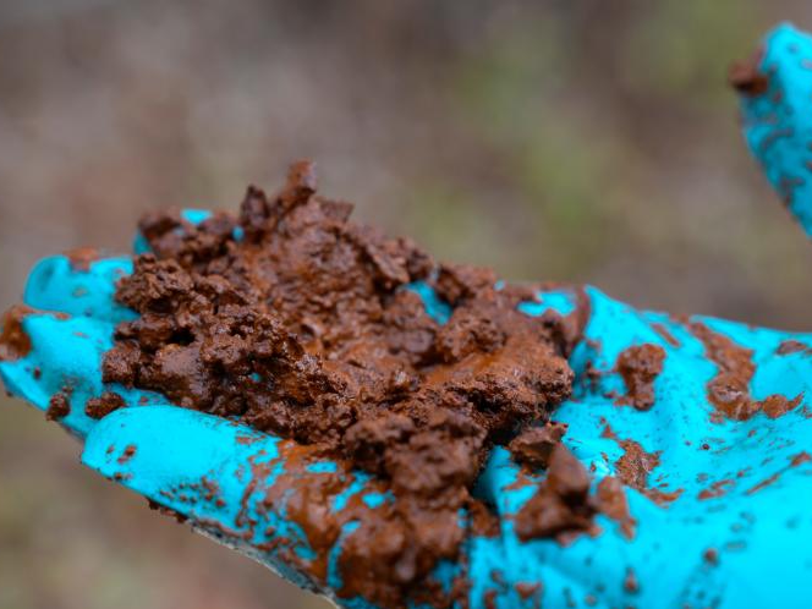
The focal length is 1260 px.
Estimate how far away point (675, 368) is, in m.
0.220
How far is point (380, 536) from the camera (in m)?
0.183
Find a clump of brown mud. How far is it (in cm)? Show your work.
Position in the image: (349, 372)
Edges: (143, 232), (561, 526)
Apparent size = √((561 − 143)² + (526 − 232)²) = 511 px
Physical size ≈ 8.5 cm
Depth = focal length × physical size ÷ apparent size = 1260 × 8.5 ÷ 511 = 21.0 cm
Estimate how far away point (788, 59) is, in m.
0.243
